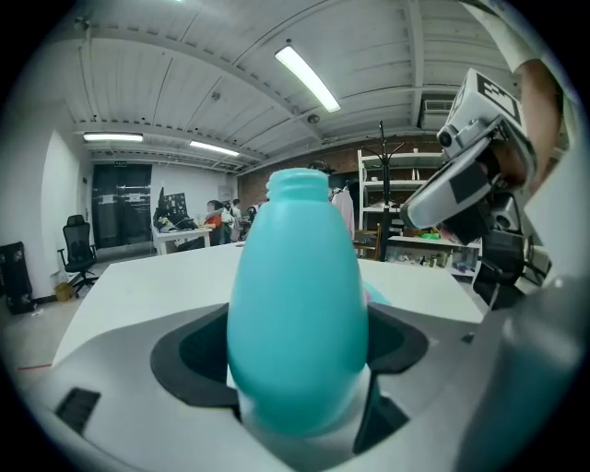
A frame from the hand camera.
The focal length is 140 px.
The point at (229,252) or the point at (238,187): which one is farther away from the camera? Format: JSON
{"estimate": "point at (238,187)"}
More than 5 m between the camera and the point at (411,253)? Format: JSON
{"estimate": false}
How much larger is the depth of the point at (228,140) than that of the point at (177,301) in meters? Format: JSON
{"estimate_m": 2.81}
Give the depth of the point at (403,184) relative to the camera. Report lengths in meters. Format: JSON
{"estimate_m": 1.72}
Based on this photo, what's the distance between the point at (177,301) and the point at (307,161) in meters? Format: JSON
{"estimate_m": 3.83}
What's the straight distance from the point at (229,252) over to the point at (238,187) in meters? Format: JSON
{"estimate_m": 5.45}
